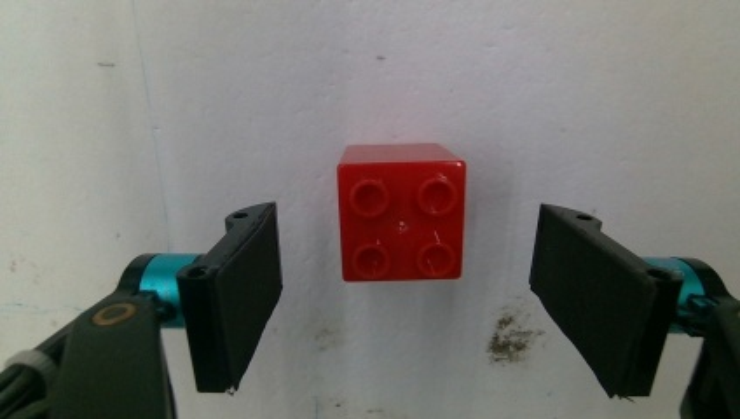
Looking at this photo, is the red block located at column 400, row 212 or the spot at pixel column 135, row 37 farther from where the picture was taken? The spot at pixel column 135, row 37
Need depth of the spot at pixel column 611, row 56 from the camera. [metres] 0.120m
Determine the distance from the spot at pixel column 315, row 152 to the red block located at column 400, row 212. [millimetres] 49mm
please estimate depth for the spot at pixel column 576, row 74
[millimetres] 121mm
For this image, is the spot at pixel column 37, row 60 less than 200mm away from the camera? Yes
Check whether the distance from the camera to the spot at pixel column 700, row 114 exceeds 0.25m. No
